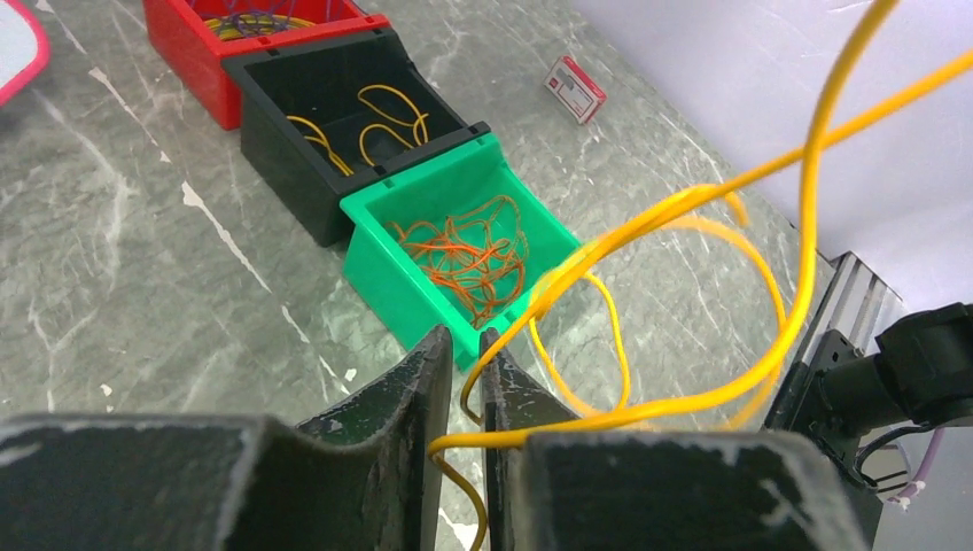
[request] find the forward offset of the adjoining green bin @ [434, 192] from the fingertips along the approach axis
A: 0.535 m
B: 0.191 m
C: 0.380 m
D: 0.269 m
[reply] B
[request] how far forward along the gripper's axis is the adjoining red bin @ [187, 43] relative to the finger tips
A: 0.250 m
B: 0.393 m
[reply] A
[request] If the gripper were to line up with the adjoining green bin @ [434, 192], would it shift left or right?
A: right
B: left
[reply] B
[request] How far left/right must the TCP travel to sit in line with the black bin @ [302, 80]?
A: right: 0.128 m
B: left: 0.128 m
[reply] B
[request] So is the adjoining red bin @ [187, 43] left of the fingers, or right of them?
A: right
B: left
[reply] B
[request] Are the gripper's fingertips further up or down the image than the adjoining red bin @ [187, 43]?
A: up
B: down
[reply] B
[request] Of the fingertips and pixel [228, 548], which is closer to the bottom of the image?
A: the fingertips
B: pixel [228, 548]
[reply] B
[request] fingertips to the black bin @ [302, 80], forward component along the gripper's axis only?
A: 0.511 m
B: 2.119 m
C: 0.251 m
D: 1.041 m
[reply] C
